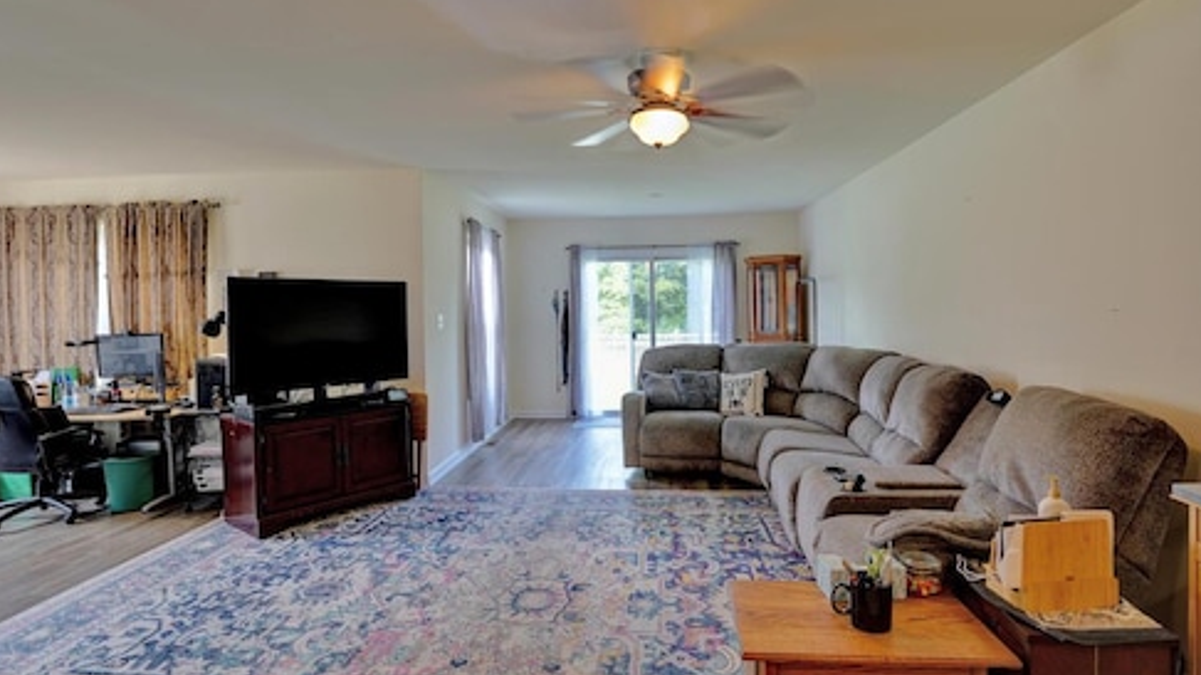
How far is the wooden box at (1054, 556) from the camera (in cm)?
165.0
